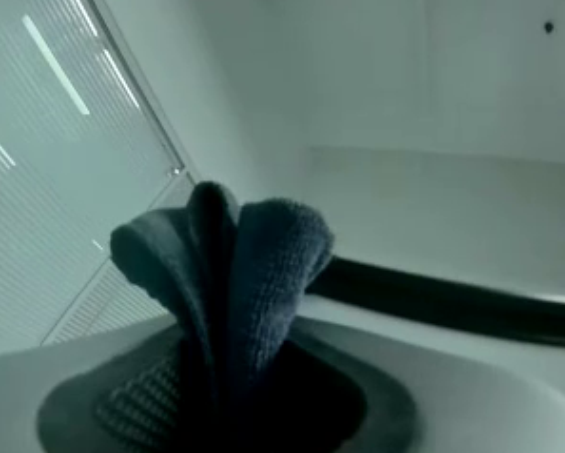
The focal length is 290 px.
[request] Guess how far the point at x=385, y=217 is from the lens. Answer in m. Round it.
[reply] 2.3 m
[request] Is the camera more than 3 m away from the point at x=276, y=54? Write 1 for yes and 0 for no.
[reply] 0
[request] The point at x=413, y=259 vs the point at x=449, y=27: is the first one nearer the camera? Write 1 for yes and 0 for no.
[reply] 0
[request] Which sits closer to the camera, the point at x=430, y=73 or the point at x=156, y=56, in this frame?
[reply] the point at x=156, y=56
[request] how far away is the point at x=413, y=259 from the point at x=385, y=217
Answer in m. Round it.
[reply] 0.4 m
